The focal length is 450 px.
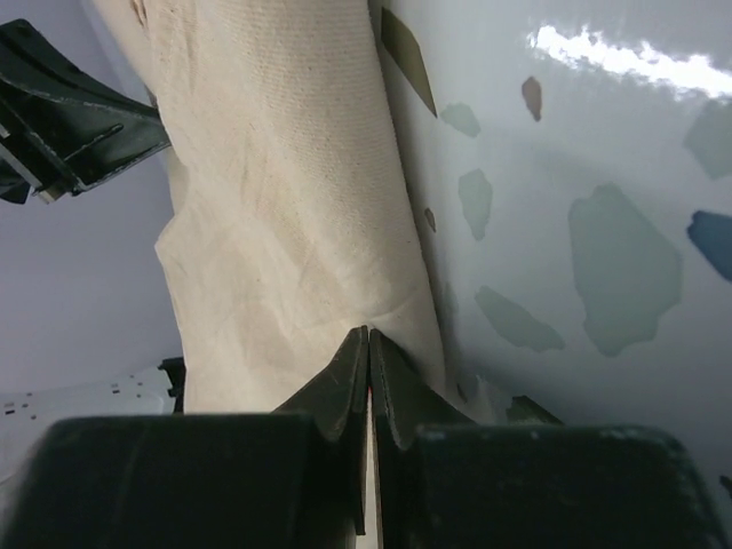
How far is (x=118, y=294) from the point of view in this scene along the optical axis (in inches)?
32.06

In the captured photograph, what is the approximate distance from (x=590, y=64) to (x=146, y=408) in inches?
24.98

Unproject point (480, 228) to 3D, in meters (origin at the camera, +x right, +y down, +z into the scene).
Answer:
(0.020, -0.010, 0.084)

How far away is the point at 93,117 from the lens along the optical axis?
0.936 ft

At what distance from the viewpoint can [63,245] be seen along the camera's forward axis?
2.334 feet

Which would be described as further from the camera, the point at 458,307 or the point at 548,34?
the point at 458,307

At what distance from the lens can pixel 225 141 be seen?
176mm

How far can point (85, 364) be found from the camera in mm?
848

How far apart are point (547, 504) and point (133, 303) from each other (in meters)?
0.939

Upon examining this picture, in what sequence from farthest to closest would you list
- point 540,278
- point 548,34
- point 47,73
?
point 47,73 → point 540,278 → point 548,34

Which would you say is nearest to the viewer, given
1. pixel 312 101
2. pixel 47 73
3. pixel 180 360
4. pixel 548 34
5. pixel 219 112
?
pixel 548 34

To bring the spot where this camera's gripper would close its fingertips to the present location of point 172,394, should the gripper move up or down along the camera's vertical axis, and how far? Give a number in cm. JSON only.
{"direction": "down", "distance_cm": 13.2}

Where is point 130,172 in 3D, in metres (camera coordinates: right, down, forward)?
(-0.384, -0.172, 0.702)

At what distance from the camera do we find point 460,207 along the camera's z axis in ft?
0.289

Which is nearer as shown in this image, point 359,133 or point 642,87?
point 642,87

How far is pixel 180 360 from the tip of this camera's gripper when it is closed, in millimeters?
571

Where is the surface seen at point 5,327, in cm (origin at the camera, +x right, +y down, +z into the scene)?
(-60.6, 7.5, 72.8)

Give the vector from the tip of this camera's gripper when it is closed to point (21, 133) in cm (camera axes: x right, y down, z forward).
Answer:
(-22.5, -11.3, 13.5)

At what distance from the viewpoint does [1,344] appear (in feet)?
2.424

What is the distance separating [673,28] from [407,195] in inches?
2.73

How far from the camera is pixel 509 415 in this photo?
10.5cm

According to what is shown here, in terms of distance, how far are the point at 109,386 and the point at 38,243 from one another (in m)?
0.295

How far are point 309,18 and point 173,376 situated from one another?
0.618 m

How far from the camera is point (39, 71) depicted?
27.7 centimetres

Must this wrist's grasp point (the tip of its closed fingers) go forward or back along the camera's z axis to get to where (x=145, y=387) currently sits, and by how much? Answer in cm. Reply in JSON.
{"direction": "forward", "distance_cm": 43.5}

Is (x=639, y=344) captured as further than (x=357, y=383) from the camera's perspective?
No
